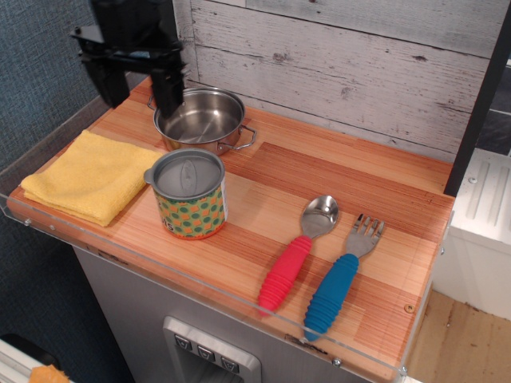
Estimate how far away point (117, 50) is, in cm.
37.8
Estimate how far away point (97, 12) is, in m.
0.362
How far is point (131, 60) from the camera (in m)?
0.397
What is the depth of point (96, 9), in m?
0.360
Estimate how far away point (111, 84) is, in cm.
42.2
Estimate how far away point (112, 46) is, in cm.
37.9
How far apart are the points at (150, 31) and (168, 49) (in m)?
0.035
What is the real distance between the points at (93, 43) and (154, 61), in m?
0.050
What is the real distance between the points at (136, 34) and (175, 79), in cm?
4.4
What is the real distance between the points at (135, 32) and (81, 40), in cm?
5.4
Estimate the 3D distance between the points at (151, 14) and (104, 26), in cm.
4.0
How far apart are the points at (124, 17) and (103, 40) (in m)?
0.034
